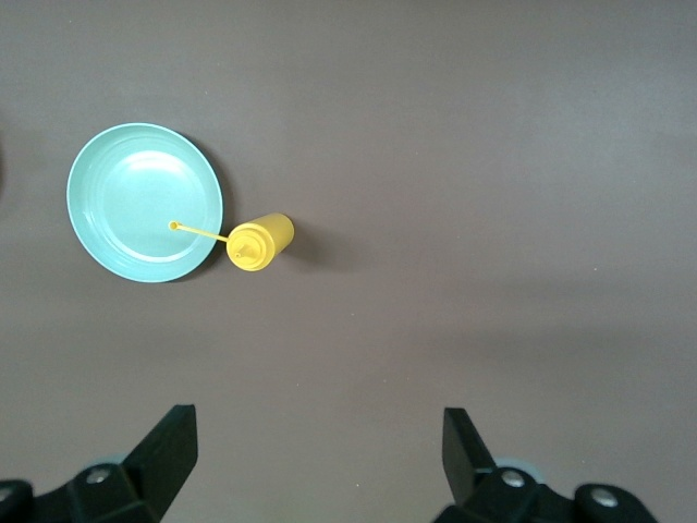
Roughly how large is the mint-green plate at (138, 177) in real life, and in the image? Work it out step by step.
Real size ≈ 19.8 cm
Opposite edges: (144, 123), (144, 281)
Apparent size = 281 - 123 = 158 px
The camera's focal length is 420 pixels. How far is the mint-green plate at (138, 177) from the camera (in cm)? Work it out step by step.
Distance from the camera = focal length × real size / apparent size = 420 × 19.8 / 158 = 52.6 cm
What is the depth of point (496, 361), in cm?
57.5
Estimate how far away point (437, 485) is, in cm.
61.5
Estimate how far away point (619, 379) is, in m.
0.574
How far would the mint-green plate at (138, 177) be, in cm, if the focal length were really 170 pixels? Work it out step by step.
Distance from the camera = focal length × real size / apparent size = 170 × 19.8 / 158 = 21.3 cm
